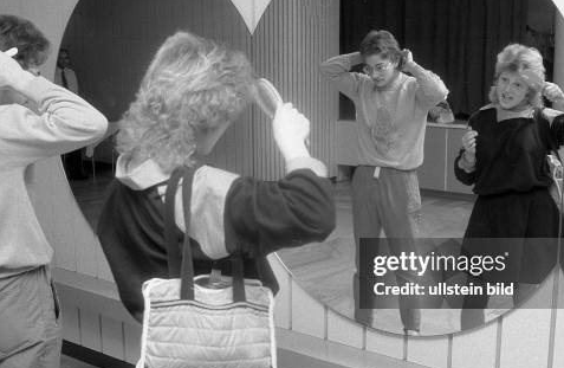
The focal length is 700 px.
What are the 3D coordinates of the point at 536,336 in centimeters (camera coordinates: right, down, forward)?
(79, 47, 215)

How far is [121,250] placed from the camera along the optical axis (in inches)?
60.4

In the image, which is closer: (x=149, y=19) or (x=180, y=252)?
(x=180, y=252)

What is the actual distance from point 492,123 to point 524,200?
0.80 ft

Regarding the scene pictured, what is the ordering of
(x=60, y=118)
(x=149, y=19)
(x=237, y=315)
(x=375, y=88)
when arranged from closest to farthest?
(x=237, y=315) → (x=60, y=118) → (x=375, y=88) → (x=149, y=19)

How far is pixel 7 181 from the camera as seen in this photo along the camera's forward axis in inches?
80.4

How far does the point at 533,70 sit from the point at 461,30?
0.24 m

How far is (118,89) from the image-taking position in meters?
3.18

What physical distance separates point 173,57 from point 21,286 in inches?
40.7

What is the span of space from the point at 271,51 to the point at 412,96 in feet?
2.10

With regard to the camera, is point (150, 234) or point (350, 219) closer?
point (150, 234)

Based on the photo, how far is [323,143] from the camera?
239cm

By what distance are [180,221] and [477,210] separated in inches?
41.6

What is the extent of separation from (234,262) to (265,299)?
0.34ft

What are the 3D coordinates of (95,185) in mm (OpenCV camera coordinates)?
(-887, 6, 3349)

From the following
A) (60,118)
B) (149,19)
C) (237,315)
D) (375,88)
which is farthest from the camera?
(149,19)

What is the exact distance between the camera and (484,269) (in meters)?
2.14

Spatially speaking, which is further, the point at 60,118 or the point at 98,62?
the point at 98,62

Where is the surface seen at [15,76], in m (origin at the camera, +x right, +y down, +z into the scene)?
(-0.77, -0.31, 2.04)

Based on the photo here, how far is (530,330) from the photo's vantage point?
2.16 metres

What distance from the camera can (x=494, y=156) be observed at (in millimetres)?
2084

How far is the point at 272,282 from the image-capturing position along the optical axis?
1.54 meters

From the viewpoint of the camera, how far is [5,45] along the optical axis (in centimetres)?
221
